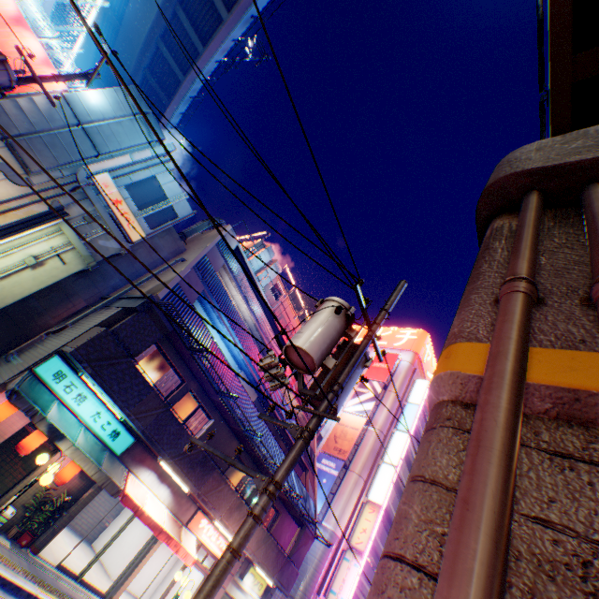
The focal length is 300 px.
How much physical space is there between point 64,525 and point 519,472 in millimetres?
14378

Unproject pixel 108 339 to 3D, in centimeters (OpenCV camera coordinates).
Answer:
(-641, 133, 1002)

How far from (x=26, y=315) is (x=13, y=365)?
3311 millimetres

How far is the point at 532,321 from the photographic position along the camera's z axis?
227cm

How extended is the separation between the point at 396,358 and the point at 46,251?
1218 inches

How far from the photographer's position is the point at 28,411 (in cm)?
877

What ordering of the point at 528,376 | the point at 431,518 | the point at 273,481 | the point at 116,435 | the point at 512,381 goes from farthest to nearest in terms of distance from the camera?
the point at 116,435
the point at 273,481
the point at 528,376
the point at 512,381
the point at 431,518

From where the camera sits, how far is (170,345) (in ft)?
42.7

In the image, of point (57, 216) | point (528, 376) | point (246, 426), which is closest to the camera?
point (528, 376)

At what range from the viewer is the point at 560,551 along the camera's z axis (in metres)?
1.28

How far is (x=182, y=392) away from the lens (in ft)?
43.9

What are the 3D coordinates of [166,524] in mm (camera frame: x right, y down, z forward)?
(-5351, 9030, 12016)

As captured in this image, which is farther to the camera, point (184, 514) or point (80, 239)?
point (184, 514)

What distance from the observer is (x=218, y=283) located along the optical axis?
16641 millimetres

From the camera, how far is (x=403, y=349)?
115 feet

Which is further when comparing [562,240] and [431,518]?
[562,240]

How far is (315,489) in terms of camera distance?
2092cm

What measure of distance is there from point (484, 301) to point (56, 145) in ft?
47.7

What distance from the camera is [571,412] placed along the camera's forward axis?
1705 mm

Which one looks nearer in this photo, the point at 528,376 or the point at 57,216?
the point at 528,376

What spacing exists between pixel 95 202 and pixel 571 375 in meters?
14.7

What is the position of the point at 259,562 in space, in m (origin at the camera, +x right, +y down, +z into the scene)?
(-2.00, 13.22, 15.09)

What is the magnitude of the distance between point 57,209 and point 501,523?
43.2ft
